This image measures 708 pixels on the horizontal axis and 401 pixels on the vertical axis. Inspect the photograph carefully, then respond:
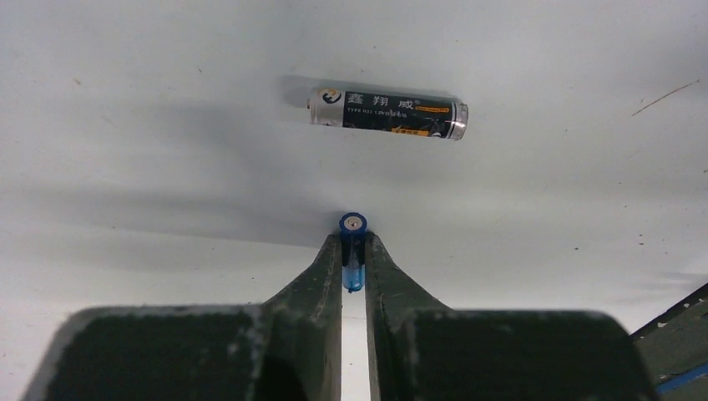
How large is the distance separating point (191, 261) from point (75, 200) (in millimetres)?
51

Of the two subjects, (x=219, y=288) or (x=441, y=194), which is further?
(x=219, y=288)

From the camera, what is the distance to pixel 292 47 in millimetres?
90

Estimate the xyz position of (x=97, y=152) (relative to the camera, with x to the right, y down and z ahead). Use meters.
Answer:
(-0.086, -0.016, 0.118)

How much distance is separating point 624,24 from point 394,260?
111mm

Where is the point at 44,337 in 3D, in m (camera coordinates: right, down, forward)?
(-0.210, 0.091, 0.239)

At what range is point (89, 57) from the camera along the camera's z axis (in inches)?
3.70

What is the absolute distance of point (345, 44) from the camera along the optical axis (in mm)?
89

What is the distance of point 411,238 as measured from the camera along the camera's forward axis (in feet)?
0.475

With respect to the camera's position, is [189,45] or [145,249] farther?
[145,249]

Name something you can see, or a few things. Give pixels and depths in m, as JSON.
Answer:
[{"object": "blue battery", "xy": [354, 223], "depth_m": 0.137}, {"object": "dark battery", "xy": [388, 112], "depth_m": 0.094}]

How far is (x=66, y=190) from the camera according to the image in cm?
13.2

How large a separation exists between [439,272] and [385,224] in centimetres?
4.2

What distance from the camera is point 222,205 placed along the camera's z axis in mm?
135

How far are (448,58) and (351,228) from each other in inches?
2.74

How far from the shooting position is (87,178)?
127 mm

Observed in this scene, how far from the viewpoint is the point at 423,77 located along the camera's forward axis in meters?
0.094
